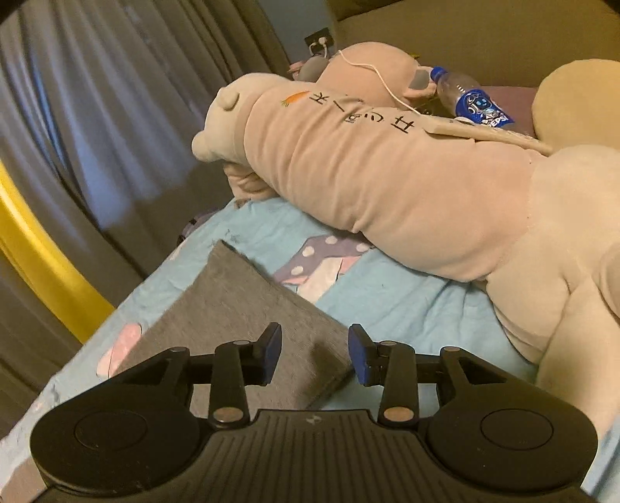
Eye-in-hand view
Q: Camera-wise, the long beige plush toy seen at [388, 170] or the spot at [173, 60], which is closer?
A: The long beige plush toy seen at [388, 170] is closer to the camera.
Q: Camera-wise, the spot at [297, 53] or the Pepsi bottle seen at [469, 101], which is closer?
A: The Pepsi bottle seen at [469, 101] is closer to the camera.
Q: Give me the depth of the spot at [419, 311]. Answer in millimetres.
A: Maybe 224 millimetres.
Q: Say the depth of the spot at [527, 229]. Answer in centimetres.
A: Its depth is about 15 centimetres.
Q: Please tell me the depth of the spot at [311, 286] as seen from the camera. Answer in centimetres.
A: 31 centimetres from the camera.
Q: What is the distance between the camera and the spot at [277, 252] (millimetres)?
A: Roughly 384 millimetres.
